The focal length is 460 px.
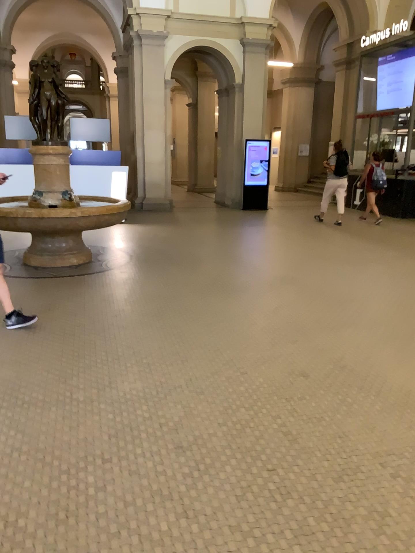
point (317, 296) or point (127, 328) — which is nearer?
point (127, 328)

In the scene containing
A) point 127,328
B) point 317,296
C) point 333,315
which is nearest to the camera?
point 127,328

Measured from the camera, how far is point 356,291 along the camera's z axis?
16.4ft

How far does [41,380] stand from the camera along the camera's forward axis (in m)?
2.98

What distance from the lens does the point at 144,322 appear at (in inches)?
159

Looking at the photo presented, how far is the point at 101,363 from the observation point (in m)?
3.26

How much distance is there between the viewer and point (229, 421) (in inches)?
101

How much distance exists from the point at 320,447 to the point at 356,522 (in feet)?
1.59

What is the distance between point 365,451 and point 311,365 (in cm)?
97

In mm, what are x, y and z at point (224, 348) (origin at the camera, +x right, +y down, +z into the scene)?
(125, 558, 3541)

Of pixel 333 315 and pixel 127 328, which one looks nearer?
pixel 127 328

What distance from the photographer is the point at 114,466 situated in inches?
86.1

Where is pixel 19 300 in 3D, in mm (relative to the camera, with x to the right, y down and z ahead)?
(-1867, 251, 4578)

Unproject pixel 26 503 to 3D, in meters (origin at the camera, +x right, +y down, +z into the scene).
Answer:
(-0.78, 0.97, 1.97)

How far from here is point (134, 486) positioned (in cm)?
206

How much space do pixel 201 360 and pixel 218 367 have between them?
16 centimetres

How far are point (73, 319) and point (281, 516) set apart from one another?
2.69m

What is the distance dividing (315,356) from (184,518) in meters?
1.80

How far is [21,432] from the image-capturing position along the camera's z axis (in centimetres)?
244

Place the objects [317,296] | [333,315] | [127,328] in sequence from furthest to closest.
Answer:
1. [317,296]
2. [333,315]
3. [127,328]

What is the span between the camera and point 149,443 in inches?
93.2

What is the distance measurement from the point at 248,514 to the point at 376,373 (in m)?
1.60
